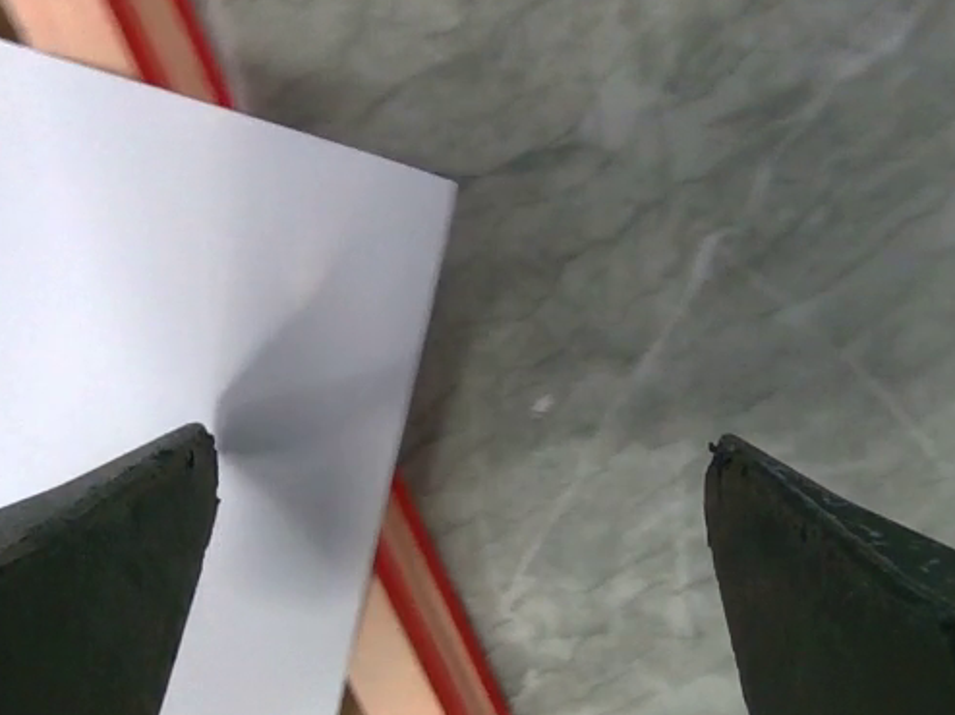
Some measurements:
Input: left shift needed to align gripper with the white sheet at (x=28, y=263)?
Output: Yes
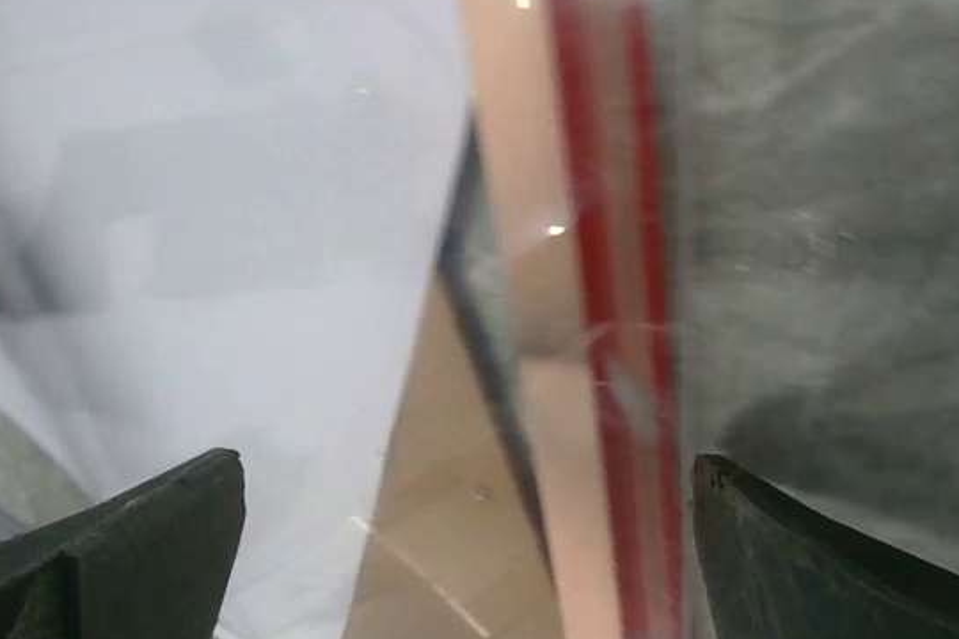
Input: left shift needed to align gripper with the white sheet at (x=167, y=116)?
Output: Yes
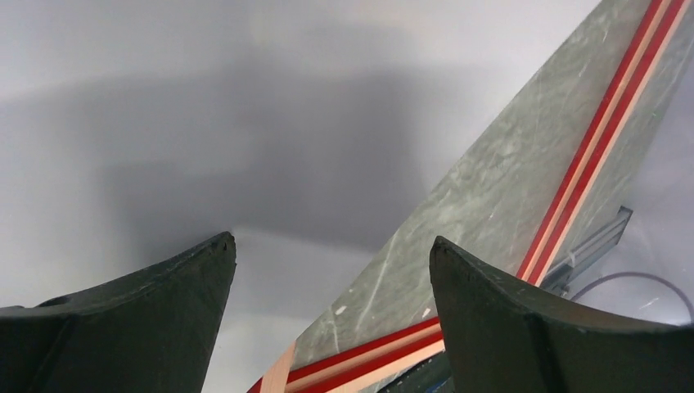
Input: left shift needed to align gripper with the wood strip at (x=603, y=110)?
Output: No
